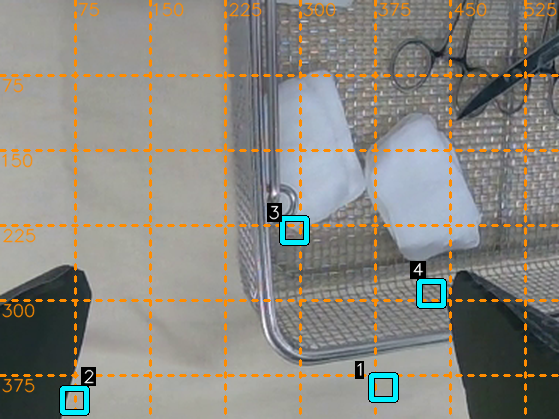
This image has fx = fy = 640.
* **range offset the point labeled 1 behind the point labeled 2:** 5.3 cm
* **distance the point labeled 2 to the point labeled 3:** 14.5 cm
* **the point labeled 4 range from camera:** 35.6 cm
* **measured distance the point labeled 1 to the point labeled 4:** 7.0 cm
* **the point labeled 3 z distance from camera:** 34.2 cm
